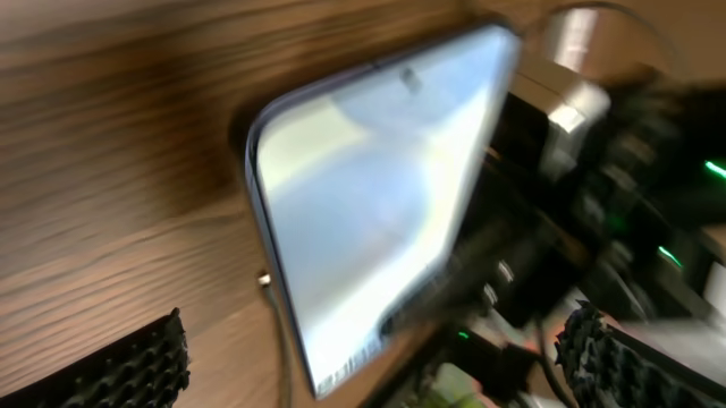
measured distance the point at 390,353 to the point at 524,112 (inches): 16.1
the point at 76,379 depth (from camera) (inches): 2.4
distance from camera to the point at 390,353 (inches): 18.9
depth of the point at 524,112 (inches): 5.6
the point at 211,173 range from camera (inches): 7.3
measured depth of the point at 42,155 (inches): 5.1
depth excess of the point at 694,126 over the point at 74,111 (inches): 1.4
